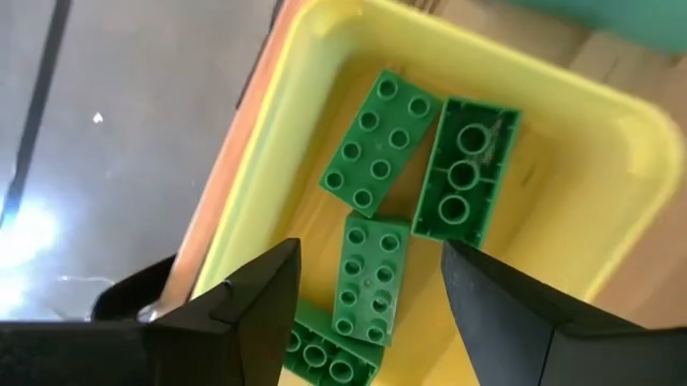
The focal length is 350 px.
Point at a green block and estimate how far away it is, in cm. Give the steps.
Pixel: (399, 108)
Edges: (346, 202), (412, 85)
Apparent size = sqrt((412 - 346)^2 + (202 - 85)^2) = 134 px
Actual size ≈ 6.1 cm
Distance from the camera = focal length * actual size / apparent size = 350 * 6.1 / 134 = 15.9 cm
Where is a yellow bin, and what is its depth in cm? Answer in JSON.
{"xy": [595, 171], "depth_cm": 13.9}
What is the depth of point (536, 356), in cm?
6.6
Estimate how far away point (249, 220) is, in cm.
15.3
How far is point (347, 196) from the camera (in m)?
0.169
